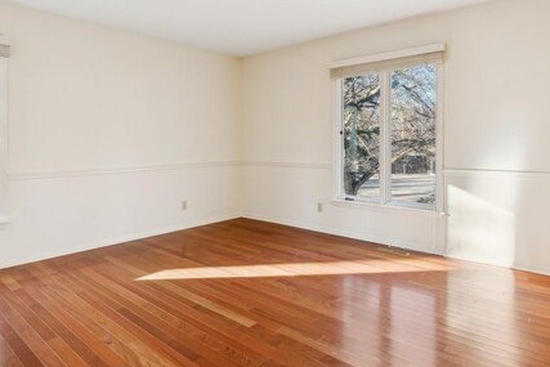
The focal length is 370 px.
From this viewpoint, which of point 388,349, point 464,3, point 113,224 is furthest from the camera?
point 113,224

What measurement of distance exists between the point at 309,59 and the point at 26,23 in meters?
3.14

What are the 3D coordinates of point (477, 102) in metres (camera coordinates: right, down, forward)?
(1.96, -0.79, 3.53)

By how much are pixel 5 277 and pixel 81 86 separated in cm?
195

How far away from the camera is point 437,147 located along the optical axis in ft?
12.6

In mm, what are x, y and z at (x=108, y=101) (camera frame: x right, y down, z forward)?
(-1866, -938, 4156)

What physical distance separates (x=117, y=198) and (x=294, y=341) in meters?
2.96

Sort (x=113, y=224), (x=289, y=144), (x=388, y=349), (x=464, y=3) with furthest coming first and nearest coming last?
(x=289, y=144) → (x=113, y=224) → (x=464, y=3) → (x=388, y=349)

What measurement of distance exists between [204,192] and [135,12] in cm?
254

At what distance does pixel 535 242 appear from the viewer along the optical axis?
10.9ft

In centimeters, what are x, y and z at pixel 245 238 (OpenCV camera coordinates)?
(-35, 65, 456)

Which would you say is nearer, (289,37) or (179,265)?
(179,265)

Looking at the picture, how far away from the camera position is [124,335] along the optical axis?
2.36 m

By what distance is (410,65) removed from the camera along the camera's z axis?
3853mm

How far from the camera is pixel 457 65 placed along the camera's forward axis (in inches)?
142

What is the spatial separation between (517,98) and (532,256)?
1420 mm

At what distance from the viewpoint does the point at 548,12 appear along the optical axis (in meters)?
3.06

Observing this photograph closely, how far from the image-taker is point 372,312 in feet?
8.67

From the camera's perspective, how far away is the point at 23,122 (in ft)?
11.7

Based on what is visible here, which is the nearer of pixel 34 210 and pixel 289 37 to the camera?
pixel 34 210

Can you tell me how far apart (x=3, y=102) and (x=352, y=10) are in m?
3.42

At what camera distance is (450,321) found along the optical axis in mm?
2494

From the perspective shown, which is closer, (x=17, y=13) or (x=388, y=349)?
(x=388, y=349)
